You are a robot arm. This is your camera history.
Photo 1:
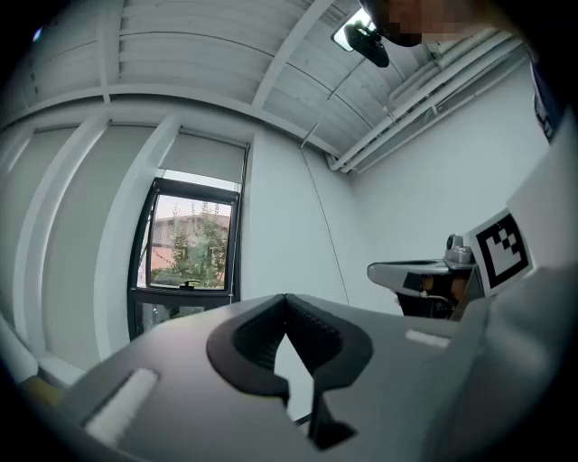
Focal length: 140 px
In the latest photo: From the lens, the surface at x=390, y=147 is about 131.7 centimeters away.
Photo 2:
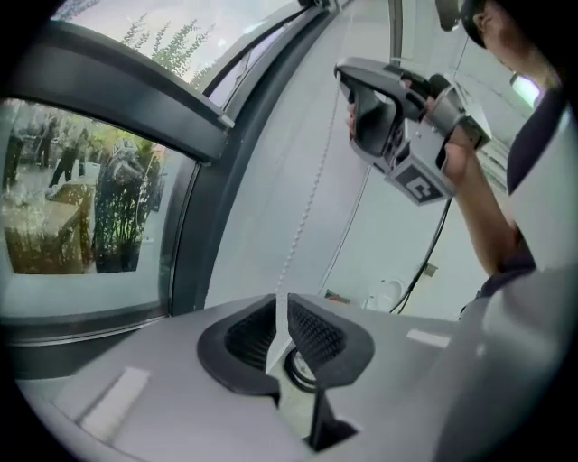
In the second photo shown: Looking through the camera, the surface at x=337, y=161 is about 19.8 centimeters away.
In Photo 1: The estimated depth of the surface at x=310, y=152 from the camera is 163.0 centimeters.
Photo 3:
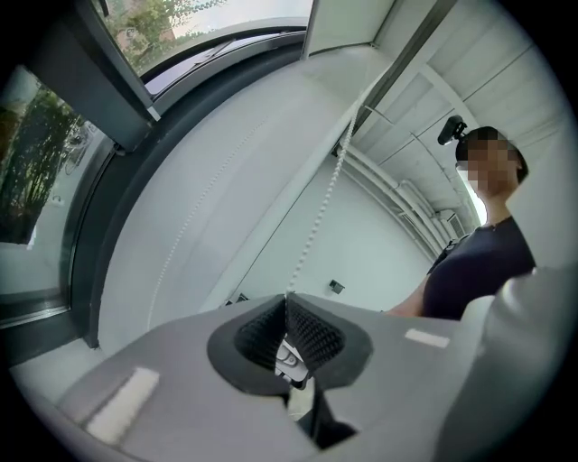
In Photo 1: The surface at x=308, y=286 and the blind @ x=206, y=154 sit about 142.3 centimeters from each other.
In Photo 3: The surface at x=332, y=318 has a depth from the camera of 6.6 centimeters.
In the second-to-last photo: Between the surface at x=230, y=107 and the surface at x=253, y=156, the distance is 11.6 centimeters.
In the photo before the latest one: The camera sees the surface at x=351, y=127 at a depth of 13.7 centimeters.
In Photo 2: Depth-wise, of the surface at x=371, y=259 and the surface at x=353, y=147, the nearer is the surface at x=353, y=147.
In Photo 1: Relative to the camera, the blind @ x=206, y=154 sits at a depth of 107.3 centimeters.
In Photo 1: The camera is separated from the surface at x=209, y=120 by 99.1 centimeters.
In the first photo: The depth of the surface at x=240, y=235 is 102.6 centimeters.
